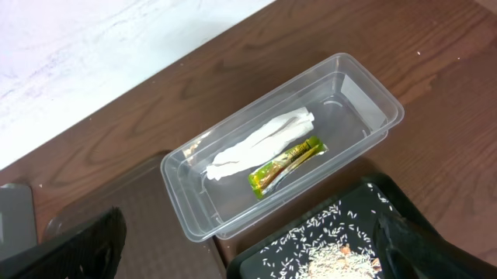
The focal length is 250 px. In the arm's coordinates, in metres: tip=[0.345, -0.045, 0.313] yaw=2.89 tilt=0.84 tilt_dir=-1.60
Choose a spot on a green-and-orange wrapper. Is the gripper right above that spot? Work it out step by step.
Green-and-orange wrapper: at (286, 164)
Spot straight below the gripper: (296, 238)
Error right in the picture ≈ -0.008 m
Error up in the picture ≈ 0.110 m
Picture right, in the arm's axes = (cos(yaw), sin(yaw)) = (cos(2.89), sin(2.89)) = (-0.969, 0.249)
Picture up, in the arm's axes = (-sin(yaw), cos(yaw)) = (-0.249, -0.969)
Move = error right · picture right + error up · picture up = -0.008 · (-0.969, 0.249) + 0.110 · (-0.249, -0.969) = (-0.020, -0.109) m
New position = tip + move = (0.345, -0.045) + (-0.020, -0.109) = (0.325, -0.154) m
Distance to move = √((-0.020)² + (-0.109)²) = 0.111 m
Lined up (within 0.02 m)? 0.111 ≥ 0.02, so no
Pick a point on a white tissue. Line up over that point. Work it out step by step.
White tissue: at (260, 143)
Spot straight below the gripper: (296, 238)
Error right in the picture ≈ -0.049 m
Error up in the picture ≈ 0.145 m
Picture right, in the arm's axes = (cos(yaw), sin(yaw)) = (cos(2.89), sin(2.89)) = (-0.969, 0.249)
Picture up, in the arm's axes = (-sin(yaw), cos(yaw)) = (-0.249, -0.969)
Move = error right · picture right + error up · picture up = -0.049 · (-0.969, 0.249) + 0.145 · (-0.249, -0.969) = (0.011, -0.153) m
New position = tip + move = (0.345, -0.045) + (0.011, -0.153) = (0.356, -0.198) m
Distance to move = √(0.011² + (-0.153)²) = 0.153 m
Already lined up (within 0.02 m)? 0.153 ≥ 0.02, so no
